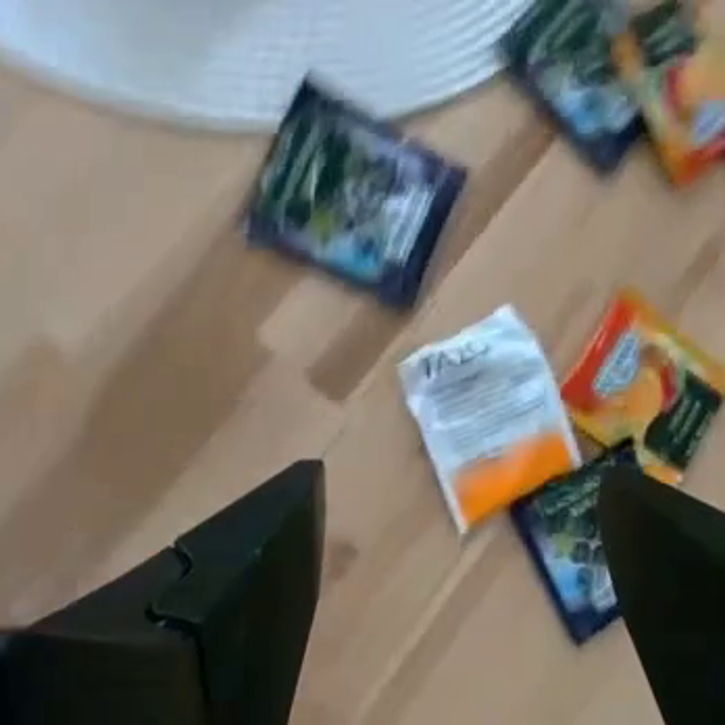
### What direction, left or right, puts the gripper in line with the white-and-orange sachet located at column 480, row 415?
right

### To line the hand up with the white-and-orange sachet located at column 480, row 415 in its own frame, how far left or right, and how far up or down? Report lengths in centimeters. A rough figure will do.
right by 2 centimeters, then down by 6 centimeters

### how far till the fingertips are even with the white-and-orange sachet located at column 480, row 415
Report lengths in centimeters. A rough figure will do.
roughly 16 centimeters

